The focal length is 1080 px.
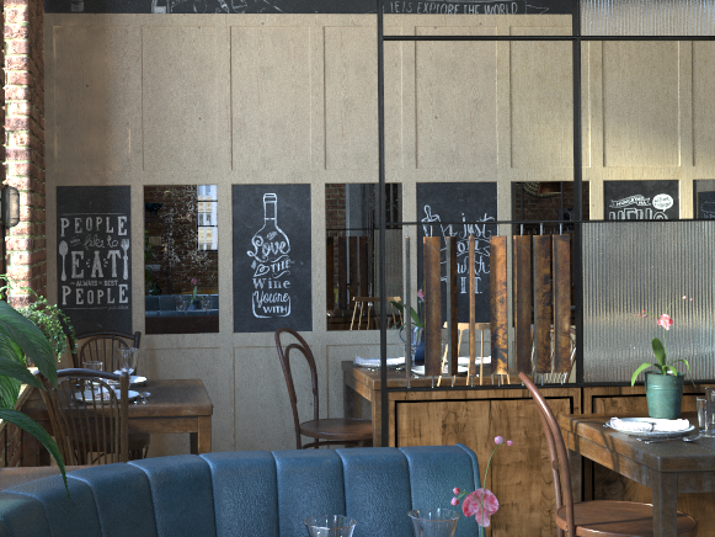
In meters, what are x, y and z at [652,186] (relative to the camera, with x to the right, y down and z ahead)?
(1.55, -0.44, 6.01)

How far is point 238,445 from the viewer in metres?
5.60

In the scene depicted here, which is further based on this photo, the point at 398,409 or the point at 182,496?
the point at 398,409

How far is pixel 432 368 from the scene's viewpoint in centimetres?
398

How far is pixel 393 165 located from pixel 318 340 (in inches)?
39.0

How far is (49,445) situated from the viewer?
2.06 m

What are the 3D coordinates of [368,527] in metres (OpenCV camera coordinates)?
(0.03, 0.65, 2.77)

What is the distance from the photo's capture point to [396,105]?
18.7 ft

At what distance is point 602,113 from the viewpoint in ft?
19.5

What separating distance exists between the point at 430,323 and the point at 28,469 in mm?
1672

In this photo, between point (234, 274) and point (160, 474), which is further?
point (234, 274)

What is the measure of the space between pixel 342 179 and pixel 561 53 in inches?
53.0

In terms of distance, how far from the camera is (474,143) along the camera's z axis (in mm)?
5803

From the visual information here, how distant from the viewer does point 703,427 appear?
3.64 metres

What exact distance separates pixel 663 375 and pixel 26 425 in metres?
2.62

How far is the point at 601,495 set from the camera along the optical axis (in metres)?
4.11

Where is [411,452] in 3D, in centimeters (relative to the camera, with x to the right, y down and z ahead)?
(14, 48, 288)

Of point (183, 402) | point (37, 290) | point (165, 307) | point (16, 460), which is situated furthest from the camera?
point (165, 307)

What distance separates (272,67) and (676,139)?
2.20 metres

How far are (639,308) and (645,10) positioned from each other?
3.58ft

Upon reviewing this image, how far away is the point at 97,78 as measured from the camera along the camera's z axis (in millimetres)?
5393

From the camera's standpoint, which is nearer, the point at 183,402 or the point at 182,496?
the point at 182,496

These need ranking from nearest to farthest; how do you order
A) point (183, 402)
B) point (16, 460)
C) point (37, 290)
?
point (16, 460) < point (183, 402) < point (37, 290)
